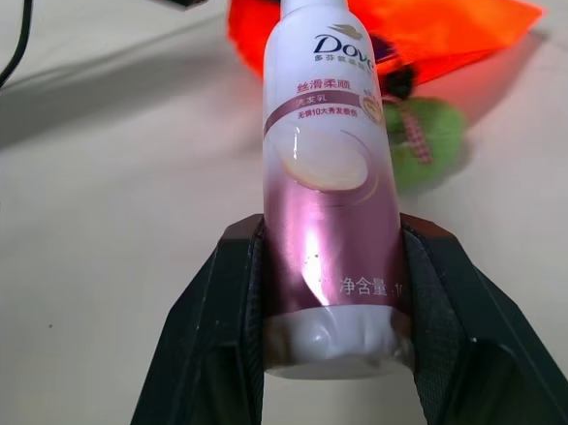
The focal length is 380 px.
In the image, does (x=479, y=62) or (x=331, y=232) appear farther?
(x=479, y=62)

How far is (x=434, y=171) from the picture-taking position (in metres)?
0.20

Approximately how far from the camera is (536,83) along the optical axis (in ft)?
0.83

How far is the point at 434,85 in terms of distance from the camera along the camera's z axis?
0.25 metres

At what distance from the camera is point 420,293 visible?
0.238ft

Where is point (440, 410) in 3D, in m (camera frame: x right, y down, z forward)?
(0.026, 0.033, 0.064)

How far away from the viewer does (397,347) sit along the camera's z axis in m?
0.07

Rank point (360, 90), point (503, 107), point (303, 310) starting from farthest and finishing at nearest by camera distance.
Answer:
point (503, 107) → point (360, 90) → point (303, 310)

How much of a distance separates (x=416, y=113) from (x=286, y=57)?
0.12 m

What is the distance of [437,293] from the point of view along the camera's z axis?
65 millimetres

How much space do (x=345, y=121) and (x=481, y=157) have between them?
0.496ft

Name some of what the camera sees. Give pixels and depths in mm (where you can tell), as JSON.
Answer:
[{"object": "black cord", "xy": [398, 76]}, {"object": "green tag", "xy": [431, 136], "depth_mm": 201}]

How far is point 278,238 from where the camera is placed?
0.08 meters

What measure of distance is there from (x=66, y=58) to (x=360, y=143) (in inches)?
12.26

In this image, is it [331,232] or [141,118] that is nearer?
[331,232]

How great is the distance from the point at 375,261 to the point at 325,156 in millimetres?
26

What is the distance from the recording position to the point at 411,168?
197 mm

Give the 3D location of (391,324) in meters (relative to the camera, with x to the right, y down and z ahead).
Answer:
(0.020, 0.021, 0.070)
